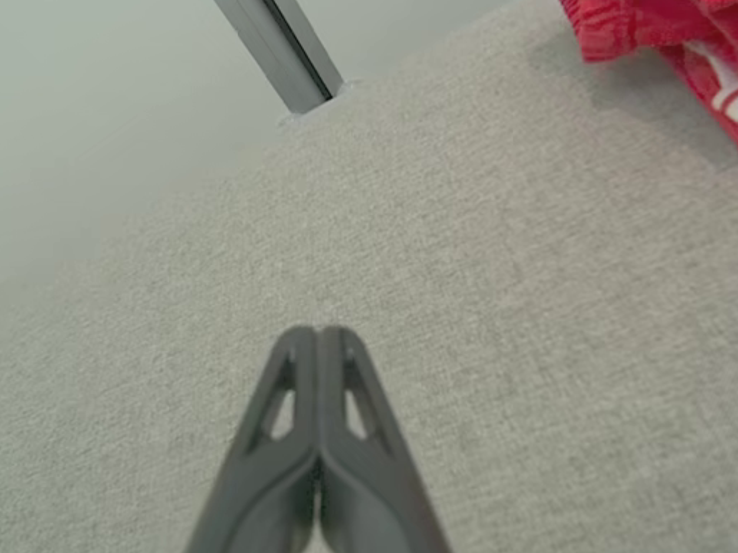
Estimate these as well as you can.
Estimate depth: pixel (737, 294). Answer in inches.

about 7.4in

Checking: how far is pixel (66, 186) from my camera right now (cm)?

about 76.5cm

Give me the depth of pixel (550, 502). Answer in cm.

about 17.2cm

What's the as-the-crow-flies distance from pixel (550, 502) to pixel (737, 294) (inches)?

about 2.9in

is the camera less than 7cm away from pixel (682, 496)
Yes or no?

no

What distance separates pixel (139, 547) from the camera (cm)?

about 22.2cm

